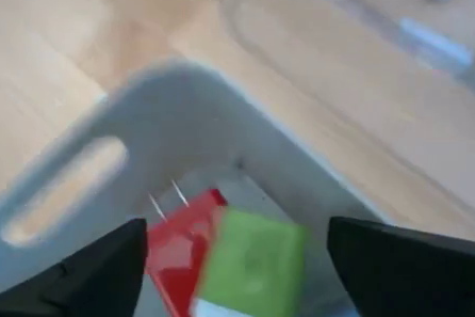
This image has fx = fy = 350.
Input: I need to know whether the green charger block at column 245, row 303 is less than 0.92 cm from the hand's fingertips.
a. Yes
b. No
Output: b
